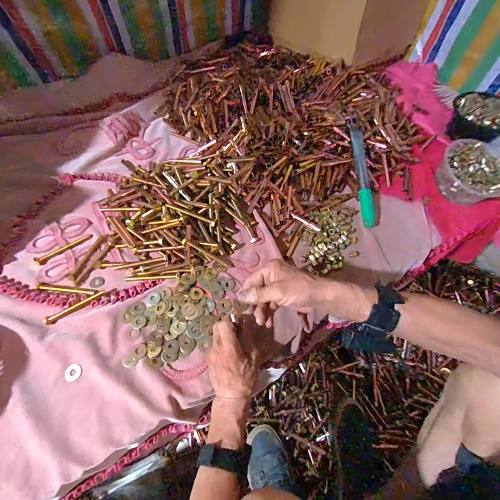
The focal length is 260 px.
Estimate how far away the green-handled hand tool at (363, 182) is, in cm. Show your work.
Edge pixels: (353, 124), (370, 228)
Physical size across the line of sight ≈ 24.8 cm
Size in the image = √((370 − 353)² + (228 − 124)²) = 105 px
Depth = focal length × physical size ÷ size in the image = 260 × 24.8 ÷ 105 = 61.4 cm
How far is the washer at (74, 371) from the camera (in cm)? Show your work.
Edge pixels: (73, 363), (73, 381)
Physical size across the line of sight ≈ 3.0 cm
Size in the image = 381 − 363 = 18 px
Depth = focal length × physical size ÷ size in the image = 260 × 3.0 ÷ 18 = 43.3 cm
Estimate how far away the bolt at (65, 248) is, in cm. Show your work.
Edge pixels: (34, 262), (92, 237)
Physical size across the line of sight ≈ 12.8 cm
Size in the image = √((92 − 34)² + (262 − 237)²) = 63 px
Depth = focal length × physical size ÷ size in the image = 260 × 12.8 ÷ 63 = 52.8 cm
